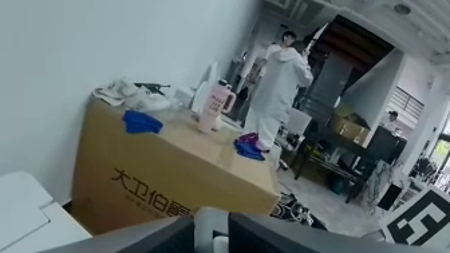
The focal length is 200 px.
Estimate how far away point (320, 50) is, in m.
3.734
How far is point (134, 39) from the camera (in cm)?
83.0
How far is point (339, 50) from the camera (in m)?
3.577
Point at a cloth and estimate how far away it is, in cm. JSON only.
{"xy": [139, 122], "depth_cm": 69.4}
